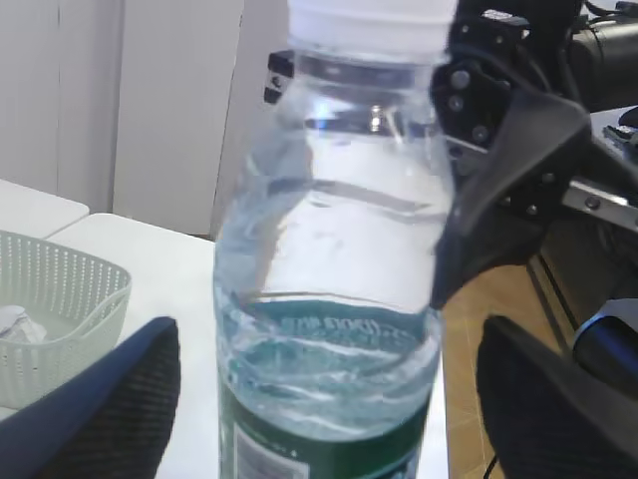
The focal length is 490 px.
**Which is closer to where the photo was taken from, the spot at pixel (x=236, y=19) or the spot at pixel (x=458, y=325)?**
The spot at pixel (x=236, y=19).

**How much farther than the spot at pixel (x=136, y=228) is the spot at pixel (x=58, y=67) from the camera? I need it in cm. Roughly is fine. Spell it out.**
Seventy-five centimetres.

**the spot at pixel (x=28, y=207) further than 30 centimetres from cam**
Yes.

**Compute the depth of the spot at pixel (x=264, y=32) in camera coordinates. I need it in cm. Roughly is fine. Spell it out.**
Two hundred five centimetres.

